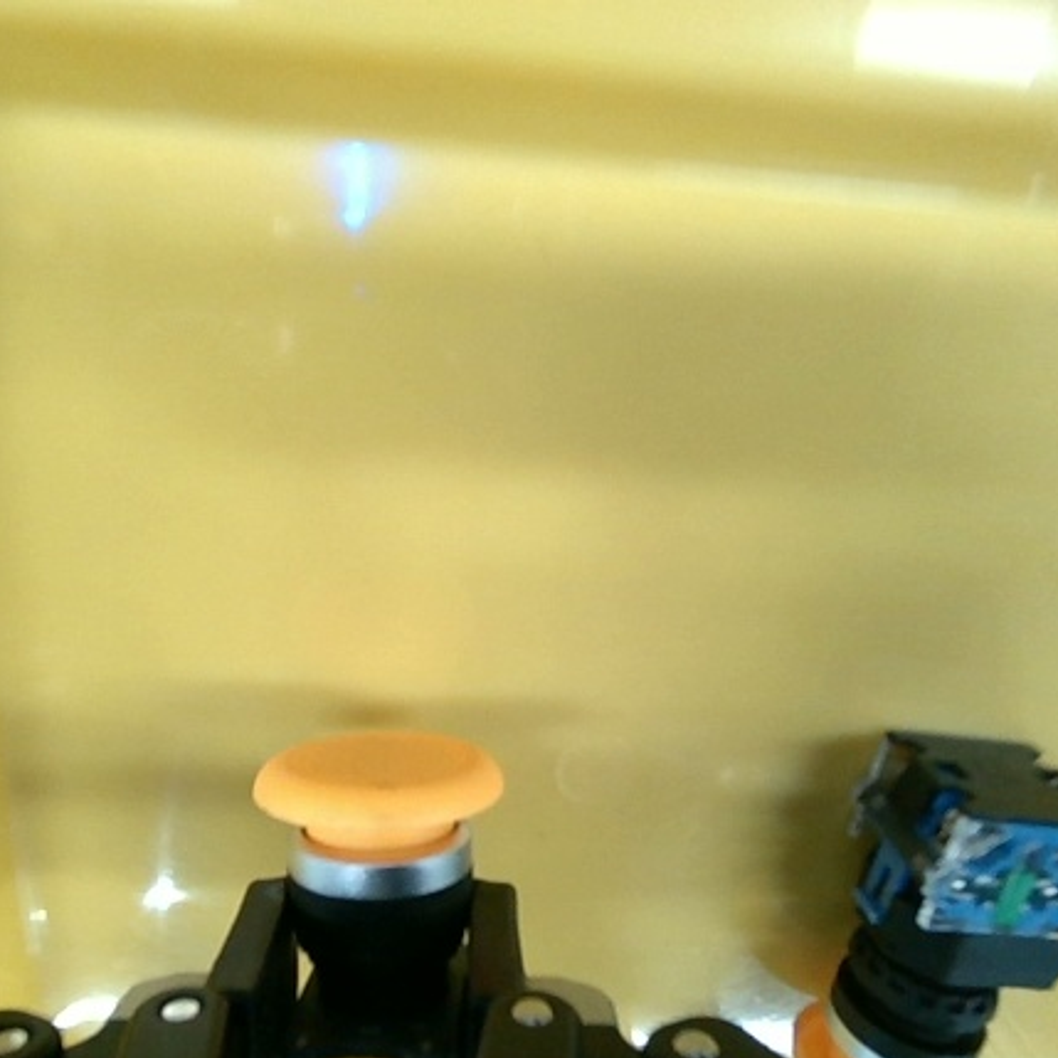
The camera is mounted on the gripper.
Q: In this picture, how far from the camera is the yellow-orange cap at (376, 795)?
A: About 15 centimeters.
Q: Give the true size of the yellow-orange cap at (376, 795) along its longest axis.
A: 4 centimeters.
